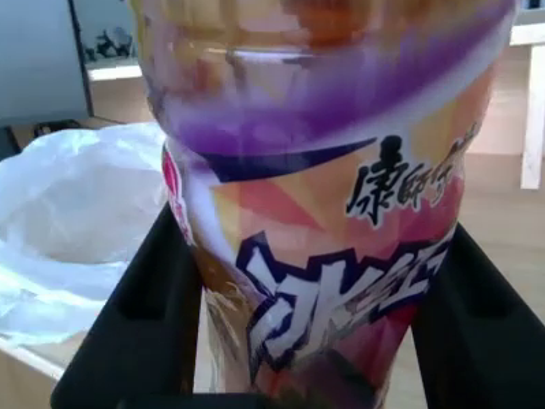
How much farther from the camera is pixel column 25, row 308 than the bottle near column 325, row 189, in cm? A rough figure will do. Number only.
32
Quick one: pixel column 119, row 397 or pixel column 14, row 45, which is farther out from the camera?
pixel column 14, row 45
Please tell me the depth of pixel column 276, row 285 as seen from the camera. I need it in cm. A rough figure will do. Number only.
8
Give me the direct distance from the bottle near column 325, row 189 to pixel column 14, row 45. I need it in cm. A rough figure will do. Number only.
95
